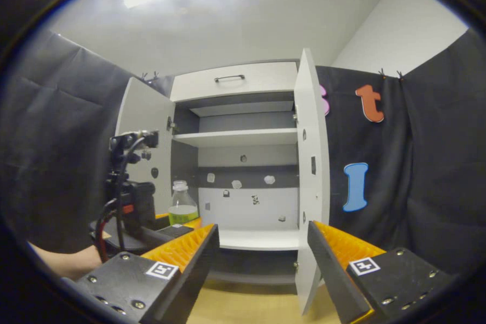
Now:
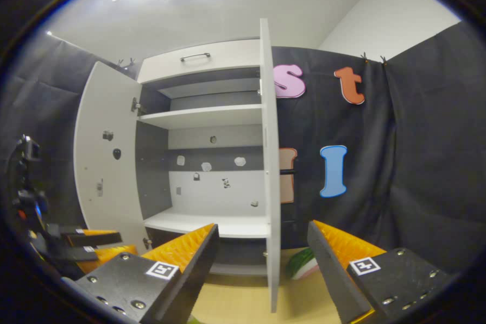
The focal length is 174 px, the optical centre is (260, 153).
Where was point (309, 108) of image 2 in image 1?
[333, 128]
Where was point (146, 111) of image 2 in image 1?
[180, 130]
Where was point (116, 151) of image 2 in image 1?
[154, 170]
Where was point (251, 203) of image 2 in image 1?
[279, 218]
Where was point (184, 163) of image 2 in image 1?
[214, 181]
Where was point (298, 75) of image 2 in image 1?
[323, 95]
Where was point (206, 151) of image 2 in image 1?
[237, 169]
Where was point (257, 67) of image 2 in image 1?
[291, 91]
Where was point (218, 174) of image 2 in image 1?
[248, 191]
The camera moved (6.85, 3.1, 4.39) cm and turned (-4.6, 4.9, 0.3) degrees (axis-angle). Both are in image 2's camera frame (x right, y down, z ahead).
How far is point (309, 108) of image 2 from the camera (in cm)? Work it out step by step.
Match in image 1: (333, 128)
Lens distortion: too large to triangulate
Depth ~ 85.1 cm
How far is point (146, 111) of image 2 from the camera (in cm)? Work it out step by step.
Match in image 1: (180, 130)
Lens distortion: too large to triangulate
Depth ~ 56.5 cm
